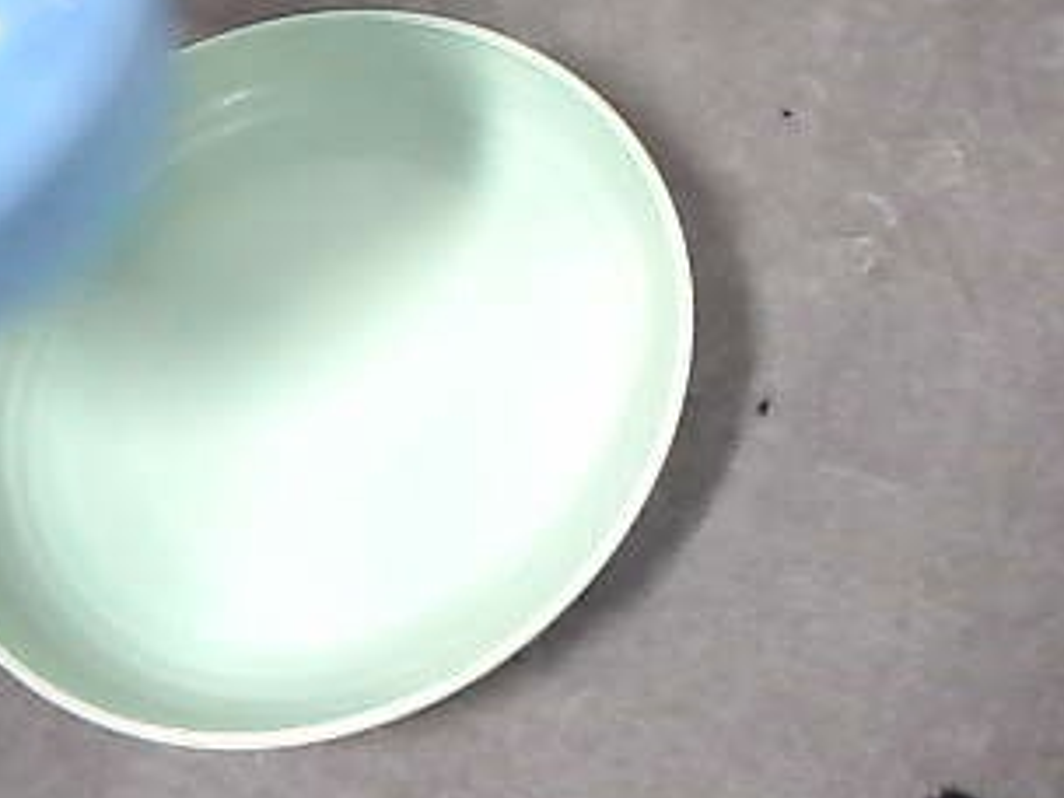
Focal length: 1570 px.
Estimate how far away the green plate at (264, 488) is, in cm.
37.7
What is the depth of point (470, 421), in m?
0.385
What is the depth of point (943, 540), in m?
0.345
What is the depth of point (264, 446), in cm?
39.7
